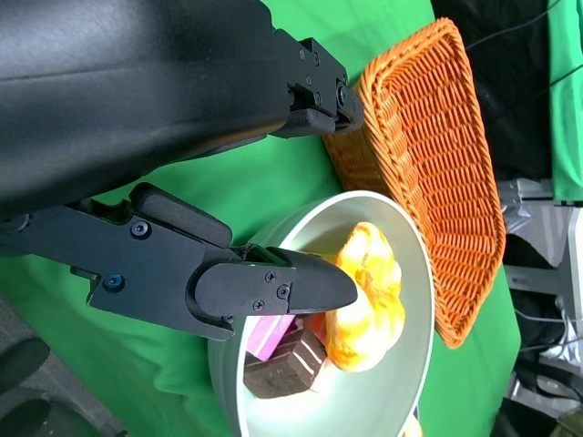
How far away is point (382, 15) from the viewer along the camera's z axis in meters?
0.405

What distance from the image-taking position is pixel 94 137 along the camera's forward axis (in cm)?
6.6

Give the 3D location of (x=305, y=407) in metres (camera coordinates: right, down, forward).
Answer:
(0.006, 0.154, 0.290)

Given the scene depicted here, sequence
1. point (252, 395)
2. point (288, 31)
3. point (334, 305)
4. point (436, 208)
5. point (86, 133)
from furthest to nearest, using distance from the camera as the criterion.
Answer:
point (436, 208)
point (288, 31)
point (252, 395)
point (334, 305)
point (86, 133)

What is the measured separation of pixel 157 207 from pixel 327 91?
0.260 ft

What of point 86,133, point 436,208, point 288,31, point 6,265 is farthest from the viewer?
point 436,208

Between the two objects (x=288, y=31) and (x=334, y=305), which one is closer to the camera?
(x=334, y=305)

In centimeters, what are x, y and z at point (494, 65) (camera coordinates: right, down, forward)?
(43.3, -34.0, 77.6)

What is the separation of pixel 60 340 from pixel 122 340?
0.040 meters

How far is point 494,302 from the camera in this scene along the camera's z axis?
65.3 cm

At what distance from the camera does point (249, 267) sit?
4.45 inches

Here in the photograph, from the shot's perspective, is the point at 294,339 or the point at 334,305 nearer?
the point at 334,305

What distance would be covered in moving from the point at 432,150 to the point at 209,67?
388 mm

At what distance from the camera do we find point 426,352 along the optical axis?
302 mm

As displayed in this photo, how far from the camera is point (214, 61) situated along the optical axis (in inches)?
3.23

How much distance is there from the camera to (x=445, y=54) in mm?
363

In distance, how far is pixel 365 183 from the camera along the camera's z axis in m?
0.322

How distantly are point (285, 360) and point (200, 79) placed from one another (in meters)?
0.191

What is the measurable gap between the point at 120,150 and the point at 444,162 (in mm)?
415

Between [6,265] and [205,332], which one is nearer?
[205,332]

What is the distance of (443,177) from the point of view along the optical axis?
1.418ft

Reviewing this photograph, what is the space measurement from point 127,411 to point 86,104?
27.8 centimetres

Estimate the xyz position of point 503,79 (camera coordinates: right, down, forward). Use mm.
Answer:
(459, -312, 787)
